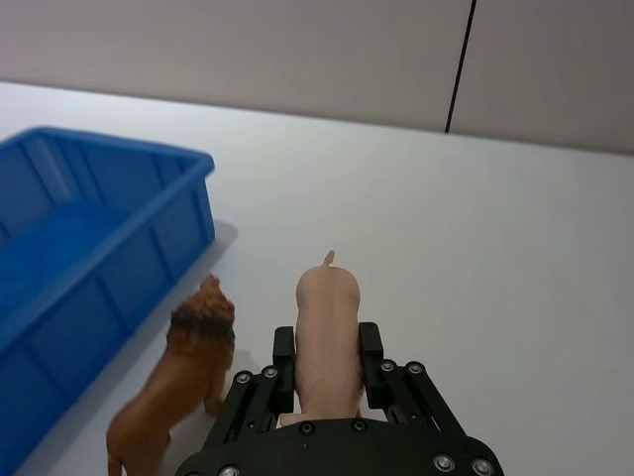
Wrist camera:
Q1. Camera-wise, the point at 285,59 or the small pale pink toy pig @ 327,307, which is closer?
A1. small pale pink toy pig @ 327,307

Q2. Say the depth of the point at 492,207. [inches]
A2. 13.8

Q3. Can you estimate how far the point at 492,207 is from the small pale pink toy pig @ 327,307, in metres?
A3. 0.244

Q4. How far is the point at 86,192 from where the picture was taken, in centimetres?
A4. 35.1

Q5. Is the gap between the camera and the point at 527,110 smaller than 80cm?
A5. yes

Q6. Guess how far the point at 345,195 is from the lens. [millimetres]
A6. 373

